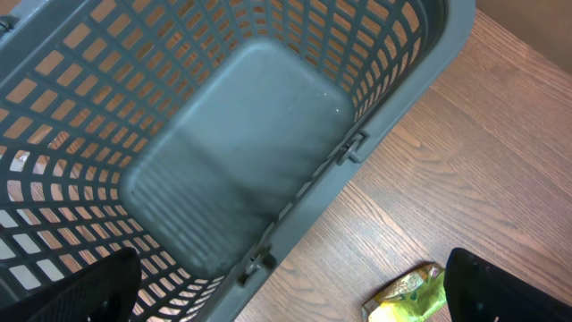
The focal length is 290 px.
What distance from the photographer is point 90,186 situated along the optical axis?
40.0 centimetres

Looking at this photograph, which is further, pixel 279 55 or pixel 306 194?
pixel 279 55

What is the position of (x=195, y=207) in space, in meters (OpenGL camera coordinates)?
(-0.145, -0.072, -0.456)

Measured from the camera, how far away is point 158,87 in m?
0.401

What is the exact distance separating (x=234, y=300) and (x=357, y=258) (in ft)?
1.003

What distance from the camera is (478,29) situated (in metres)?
0.499

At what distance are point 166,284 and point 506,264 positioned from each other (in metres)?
0.485

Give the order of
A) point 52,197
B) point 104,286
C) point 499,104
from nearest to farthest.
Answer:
point 104,286
point 52,197
point 499,104

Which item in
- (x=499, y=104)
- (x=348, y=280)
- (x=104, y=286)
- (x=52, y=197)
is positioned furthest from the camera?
(x=499, y=104)

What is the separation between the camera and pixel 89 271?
0.073 meters

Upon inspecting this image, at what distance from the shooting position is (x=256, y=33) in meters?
0.472

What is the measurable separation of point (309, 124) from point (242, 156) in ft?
0.392

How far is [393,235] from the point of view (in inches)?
17.63

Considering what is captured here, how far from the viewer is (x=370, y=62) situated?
35.0 cm

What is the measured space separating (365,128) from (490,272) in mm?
130

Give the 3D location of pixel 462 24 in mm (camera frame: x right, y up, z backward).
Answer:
(124, 98, -204)

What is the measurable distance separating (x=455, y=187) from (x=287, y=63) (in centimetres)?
33.6

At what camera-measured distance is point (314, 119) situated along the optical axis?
18.49 inches

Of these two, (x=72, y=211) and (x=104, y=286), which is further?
(x=72, y=211)

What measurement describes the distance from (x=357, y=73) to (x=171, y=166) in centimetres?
32.1

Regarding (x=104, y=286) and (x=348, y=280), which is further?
(x=348, y=280)

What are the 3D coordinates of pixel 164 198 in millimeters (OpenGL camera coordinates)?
(-197, -57, -460)

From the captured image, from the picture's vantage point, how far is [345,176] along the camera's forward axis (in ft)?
0.642
